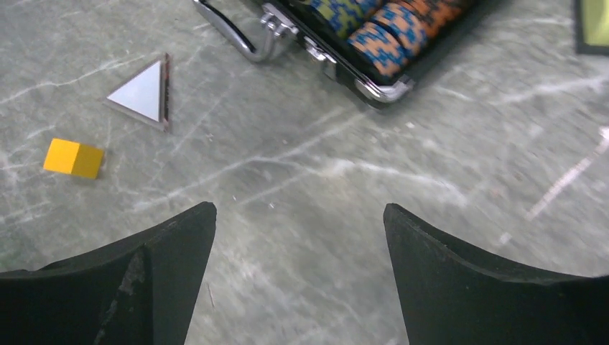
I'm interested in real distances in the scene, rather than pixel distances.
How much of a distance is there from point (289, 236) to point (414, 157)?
0.11m

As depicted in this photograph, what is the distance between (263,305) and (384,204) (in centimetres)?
11.2

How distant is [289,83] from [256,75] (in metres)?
0.03

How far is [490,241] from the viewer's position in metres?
0.21

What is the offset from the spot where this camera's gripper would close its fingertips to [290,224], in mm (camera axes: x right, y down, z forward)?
(-9, 21, 80)

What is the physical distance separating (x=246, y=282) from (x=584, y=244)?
230 mm

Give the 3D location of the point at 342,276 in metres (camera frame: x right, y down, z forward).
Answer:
(0.023, 0.074, 0.218)

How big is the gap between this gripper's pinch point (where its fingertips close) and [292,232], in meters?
0.08

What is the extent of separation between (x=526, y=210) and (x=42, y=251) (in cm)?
36.8

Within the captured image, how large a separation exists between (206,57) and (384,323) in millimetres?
249

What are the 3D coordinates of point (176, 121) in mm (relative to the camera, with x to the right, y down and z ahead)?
(-110, -41, 256)

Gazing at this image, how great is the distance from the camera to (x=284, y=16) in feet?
0.72

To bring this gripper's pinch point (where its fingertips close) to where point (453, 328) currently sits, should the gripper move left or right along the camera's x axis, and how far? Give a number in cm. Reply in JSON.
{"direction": "right", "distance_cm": 4.2}

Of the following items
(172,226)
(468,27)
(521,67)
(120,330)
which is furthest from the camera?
(521,67)

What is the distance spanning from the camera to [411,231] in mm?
109

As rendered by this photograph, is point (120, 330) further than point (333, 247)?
No

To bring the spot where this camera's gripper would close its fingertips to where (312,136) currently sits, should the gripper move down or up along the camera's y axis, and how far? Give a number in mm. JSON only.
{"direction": "up", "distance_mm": 45}

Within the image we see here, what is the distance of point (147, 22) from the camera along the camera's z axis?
10.98 inches

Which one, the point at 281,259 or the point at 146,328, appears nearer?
the point at 146,328

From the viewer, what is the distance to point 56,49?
11.24 inches

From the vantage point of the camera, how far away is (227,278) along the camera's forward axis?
0.744ft

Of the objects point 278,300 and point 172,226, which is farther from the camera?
point 278,300

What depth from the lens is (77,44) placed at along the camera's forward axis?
11.16 inches

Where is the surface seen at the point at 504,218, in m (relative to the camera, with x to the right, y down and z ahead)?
(0.134, 0.032, 0.213)

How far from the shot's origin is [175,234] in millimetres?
107

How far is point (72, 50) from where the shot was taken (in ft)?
0.93

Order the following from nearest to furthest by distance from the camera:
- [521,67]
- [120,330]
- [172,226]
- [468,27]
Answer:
1. [120,330]
2. [172,226]
3. [468,27]
4. [521,67]
